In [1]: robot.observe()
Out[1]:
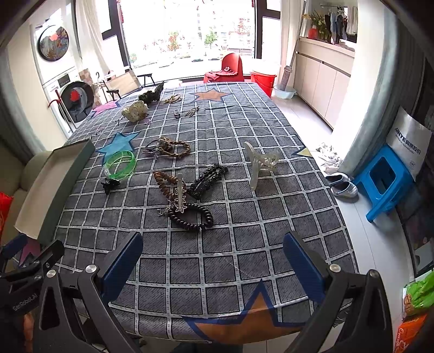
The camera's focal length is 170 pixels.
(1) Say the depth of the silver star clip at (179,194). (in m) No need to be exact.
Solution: 0.24 meters
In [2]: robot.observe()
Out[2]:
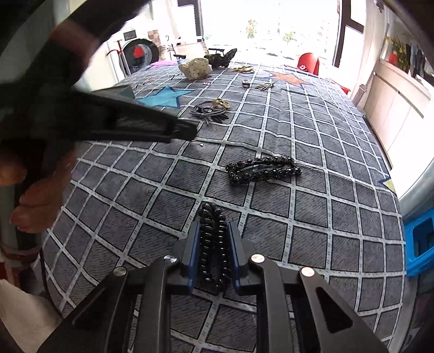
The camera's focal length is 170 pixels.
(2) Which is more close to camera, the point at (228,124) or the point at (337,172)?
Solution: The point at (337,172)
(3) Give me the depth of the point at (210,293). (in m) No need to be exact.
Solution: 0.10 meters
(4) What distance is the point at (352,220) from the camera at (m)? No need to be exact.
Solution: 0.12 meters
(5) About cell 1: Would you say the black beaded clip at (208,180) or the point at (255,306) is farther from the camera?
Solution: The black beaded clip at (208,180)
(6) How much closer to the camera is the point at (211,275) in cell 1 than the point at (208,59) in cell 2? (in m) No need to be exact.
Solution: 0.19 meters
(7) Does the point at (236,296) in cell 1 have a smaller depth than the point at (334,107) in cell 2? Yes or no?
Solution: Yes
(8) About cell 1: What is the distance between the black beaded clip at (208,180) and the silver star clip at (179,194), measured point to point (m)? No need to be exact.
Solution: 0.05 meters
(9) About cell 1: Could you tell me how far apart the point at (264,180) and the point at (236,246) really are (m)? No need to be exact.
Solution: 0.12 meters
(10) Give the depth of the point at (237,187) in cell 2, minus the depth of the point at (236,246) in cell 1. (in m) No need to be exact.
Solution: -0.04 meters
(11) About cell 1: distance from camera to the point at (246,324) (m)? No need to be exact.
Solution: 0.14 meters
